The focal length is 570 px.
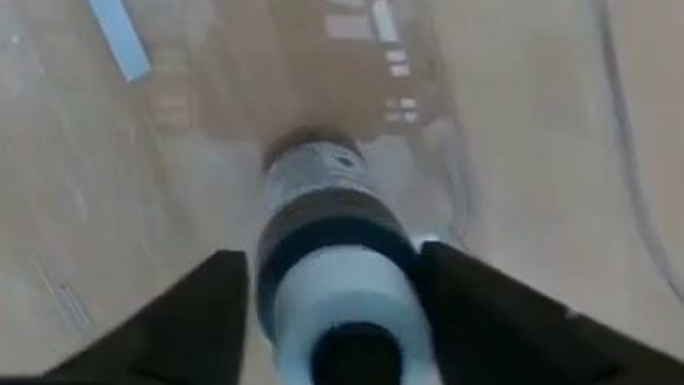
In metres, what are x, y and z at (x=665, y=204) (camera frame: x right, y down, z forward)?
(0.103, 0.004, 0.192)

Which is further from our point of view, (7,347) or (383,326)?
(7,347)

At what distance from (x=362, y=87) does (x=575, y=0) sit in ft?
0.214

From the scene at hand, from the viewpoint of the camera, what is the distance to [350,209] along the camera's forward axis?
109 mm

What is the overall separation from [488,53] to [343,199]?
0.267ft

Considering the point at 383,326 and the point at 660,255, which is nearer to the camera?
the point at 383,326

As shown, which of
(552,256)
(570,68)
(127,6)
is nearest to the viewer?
(127,6)

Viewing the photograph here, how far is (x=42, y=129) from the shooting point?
0.161 metres

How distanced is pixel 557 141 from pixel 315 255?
0.111 metres

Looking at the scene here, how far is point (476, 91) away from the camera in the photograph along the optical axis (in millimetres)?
173

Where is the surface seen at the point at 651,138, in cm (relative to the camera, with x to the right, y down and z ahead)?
(9.5, -1.7, 18.3)

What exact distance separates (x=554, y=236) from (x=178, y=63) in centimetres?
13.1

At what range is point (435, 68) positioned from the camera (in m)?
0.169

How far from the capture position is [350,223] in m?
0.105

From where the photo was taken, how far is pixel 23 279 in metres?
0.176

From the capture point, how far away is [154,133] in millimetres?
165

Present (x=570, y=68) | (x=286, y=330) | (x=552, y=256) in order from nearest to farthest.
(x=286, y=330) → (x=570, y=68) → (x=552, y=256)

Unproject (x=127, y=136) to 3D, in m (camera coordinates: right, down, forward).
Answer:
(-0.065, -0.017, 0.165)

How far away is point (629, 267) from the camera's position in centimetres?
19.8

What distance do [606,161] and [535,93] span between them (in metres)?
0.033

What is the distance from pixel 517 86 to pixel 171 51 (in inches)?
4.07

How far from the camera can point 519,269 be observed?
19.5 centimetres
